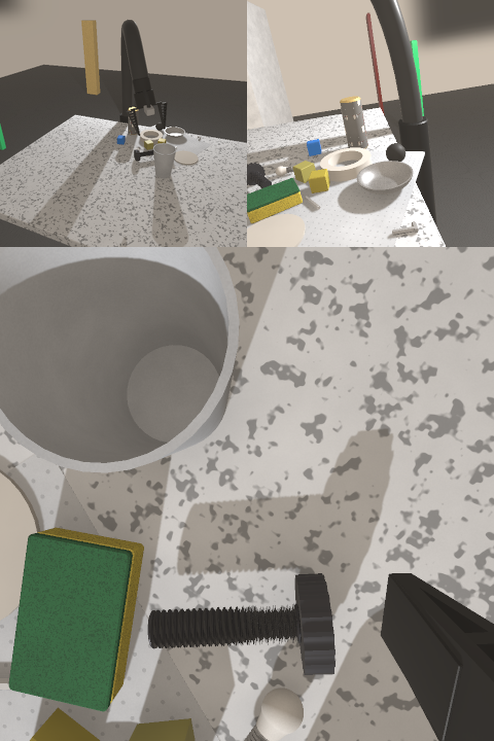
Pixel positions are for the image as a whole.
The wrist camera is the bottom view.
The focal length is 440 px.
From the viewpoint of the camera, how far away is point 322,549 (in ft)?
0.800

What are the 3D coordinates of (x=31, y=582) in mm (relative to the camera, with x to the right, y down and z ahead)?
(-113, 46, 222)

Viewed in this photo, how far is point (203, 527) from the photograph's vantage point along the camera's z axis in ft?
0.807

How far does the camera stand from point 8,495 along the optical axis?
24.5cm

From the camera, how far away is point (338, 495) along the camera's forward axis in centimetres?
24.2

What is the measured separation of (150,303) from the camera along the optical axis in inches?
7.49

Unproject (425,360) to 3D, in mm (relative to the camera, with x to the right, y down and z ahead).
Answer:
(92, -69, 236)

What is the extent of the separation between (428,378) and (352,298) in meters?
0.057

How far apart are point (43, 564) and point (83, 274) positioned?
0.141 meters

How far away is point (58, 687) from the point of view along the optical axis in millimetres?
224

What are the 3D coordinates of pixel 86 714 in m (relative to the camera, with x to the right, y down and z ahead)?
(-0.095, 0.132, 0.255)

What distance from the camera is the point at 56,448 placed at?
137 millimetres

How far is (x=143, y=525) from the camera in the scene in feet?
0.811

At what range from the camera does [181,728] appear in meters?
0.241
